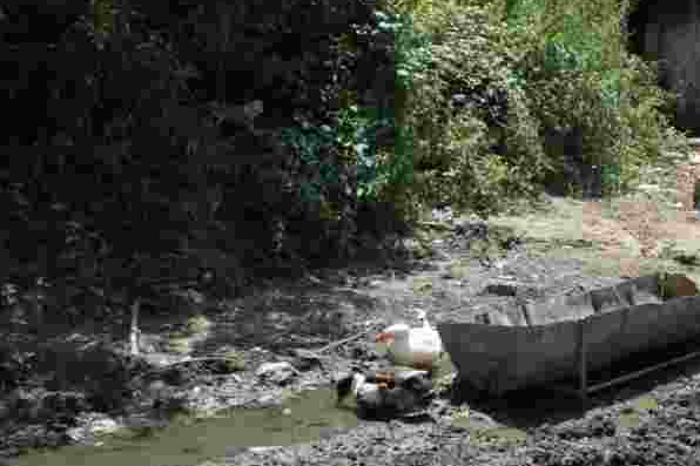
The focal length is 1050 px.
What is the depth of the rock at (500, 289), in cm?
889.1
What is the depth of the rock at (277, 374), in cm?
687.9
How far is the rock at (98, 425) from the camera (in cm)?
600.0
